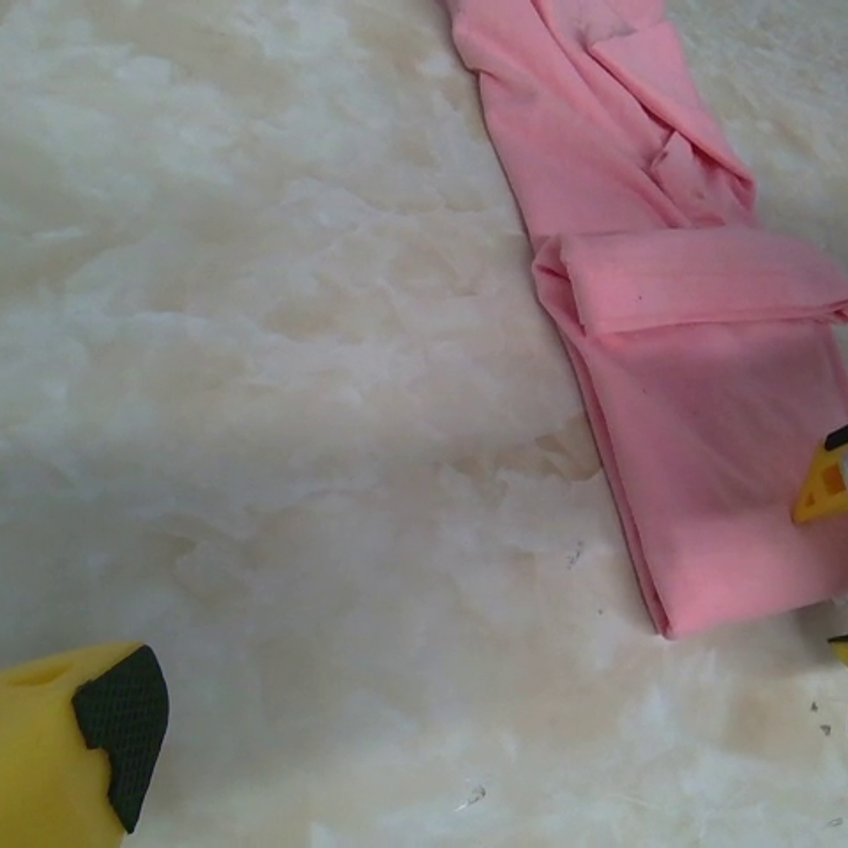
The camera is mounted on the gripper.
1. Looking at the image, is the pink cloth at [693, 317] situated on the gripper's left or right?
right
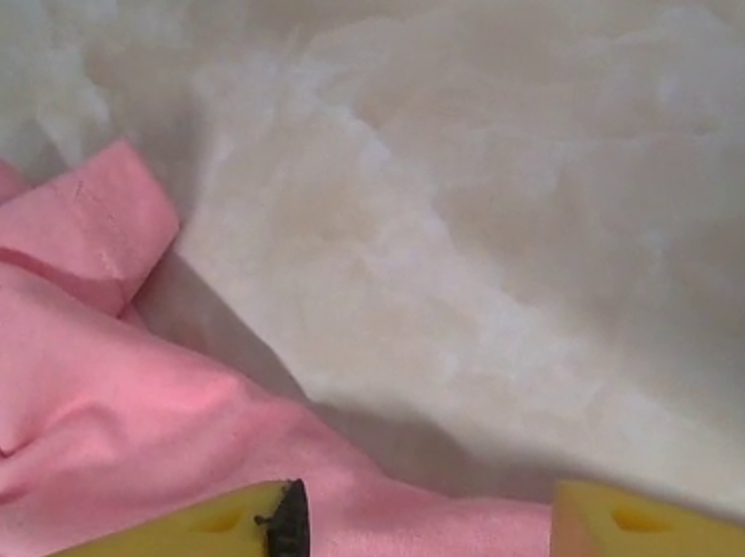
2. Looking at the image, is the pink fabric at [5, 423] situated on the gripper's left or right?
left
